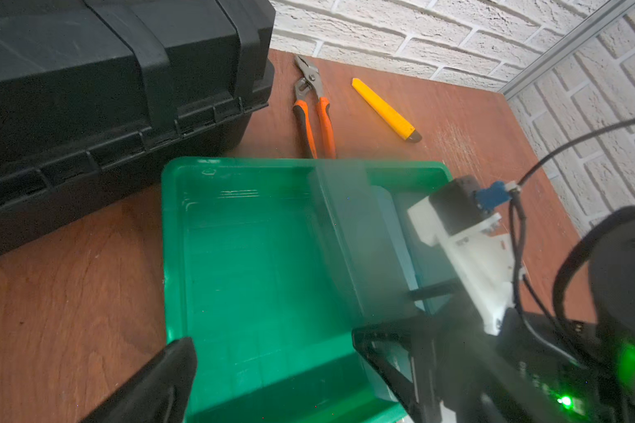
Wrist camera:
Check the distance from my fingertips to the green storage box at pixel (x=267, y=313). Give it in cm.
roughly 20.7 cm
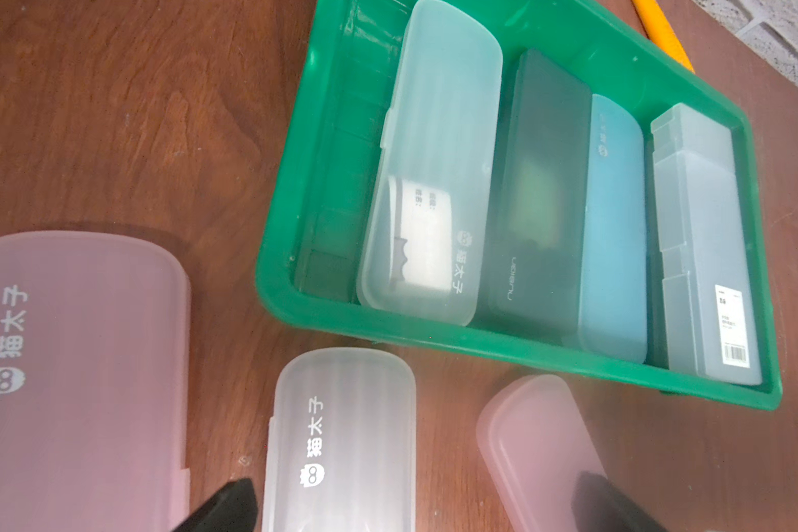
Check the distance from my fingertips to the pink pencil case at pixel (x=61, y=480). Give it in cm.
roughly 14.3 cm
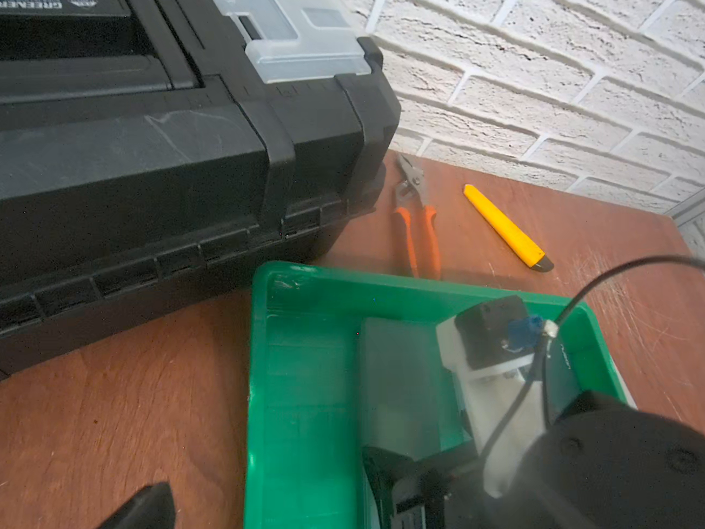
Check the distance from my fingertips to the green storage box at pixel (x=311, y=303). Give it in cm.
roughly 24.2 cm
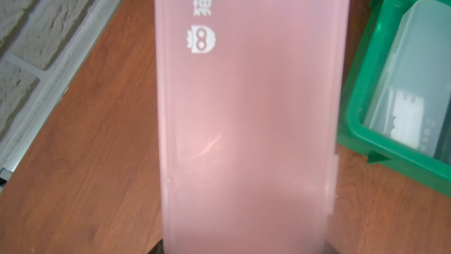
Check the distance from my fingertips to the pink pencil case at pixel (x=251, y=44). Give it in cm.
roughly 9.1 cm
